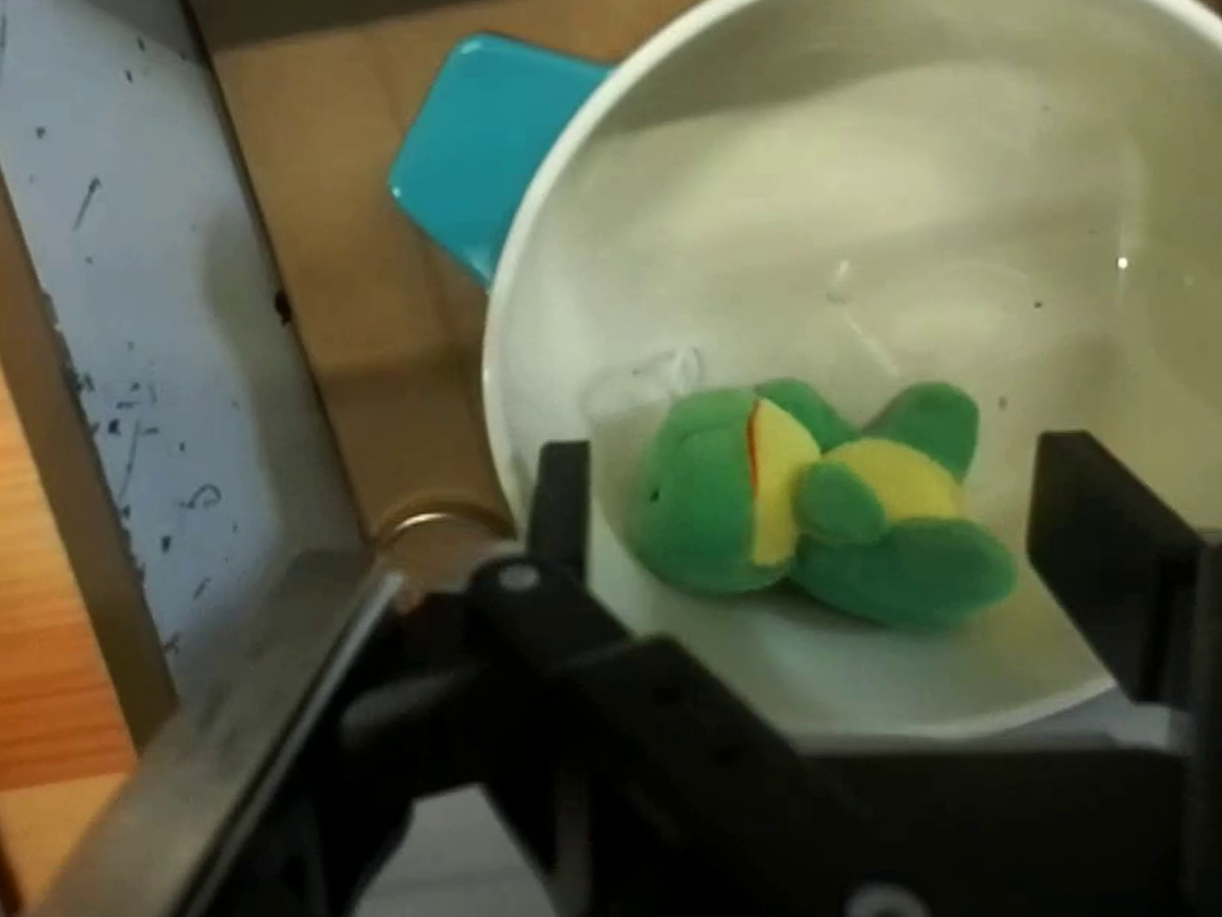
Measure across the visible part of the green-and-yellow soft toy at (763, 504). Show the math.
Real size: about 5.2 cm
Endpoints: (632, 503), (960, 506)
Size in pixels = sqrt((960 - 632)^2 + (506 - 503)^2) = 328 px
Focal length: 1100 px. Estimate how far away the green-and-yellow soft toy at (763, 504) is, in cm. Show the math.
Depth = focal length * real size / size in pixels = 1100 * 5.2 / 328 = 17.4 cm
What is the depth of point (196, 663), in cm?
16.6
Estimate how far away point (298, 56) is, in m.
0.202
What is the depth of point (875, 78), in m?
0.182
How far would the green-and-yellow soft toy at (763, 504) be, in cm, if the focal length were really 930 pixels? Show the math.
Depth = focal length * real size / size in pixels = 930 * 5.2 / 328 = 14.7 cm
